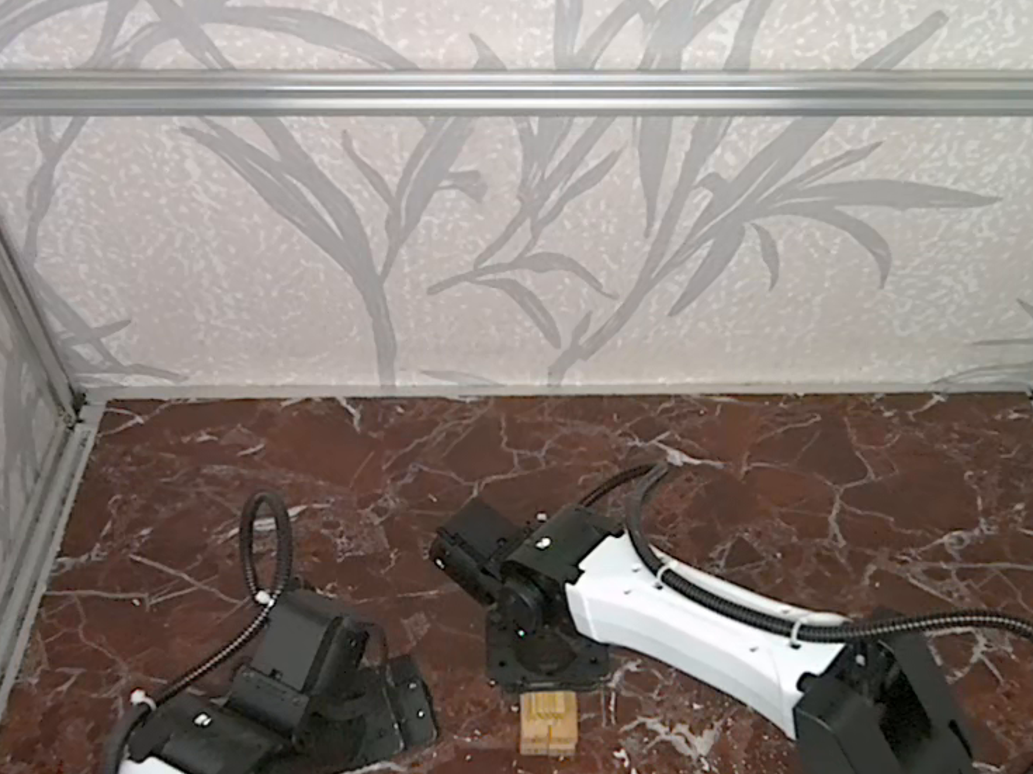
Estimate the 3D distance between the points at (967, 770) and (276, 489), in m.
0.78
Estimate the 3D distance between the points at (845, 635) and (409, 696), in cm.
32.5
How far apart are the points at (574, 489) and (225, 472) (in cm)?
39.5
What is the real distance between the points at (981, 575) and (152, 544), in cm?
87.6
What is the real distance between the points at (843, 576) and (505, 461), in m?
0.39
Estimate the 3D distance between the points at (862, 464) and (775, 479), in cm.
10.5
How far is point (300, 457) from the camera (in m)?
1.19
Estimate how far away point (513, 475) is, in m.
1.17
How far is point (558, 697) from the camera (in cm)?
92.2
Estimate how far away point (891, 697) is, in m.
0.62
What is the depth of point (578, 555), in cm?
68.8
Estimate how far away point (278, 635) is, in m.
0.64
